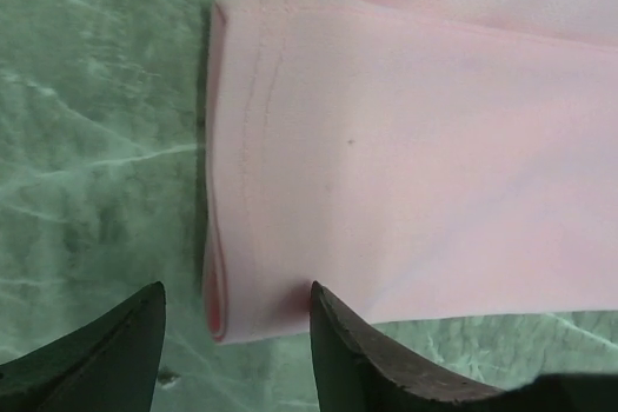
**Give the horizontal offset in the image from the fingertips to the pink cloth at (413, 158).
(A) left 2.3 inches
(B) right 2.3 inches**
B

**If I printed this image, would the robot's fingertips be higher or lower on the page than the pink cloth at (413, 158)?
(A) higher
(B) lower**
B

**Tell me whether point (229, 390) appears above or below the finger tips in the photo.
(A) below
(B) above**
A

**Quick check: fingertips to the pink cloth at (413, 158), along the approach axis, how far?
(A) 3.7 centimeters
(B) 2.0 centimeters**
A

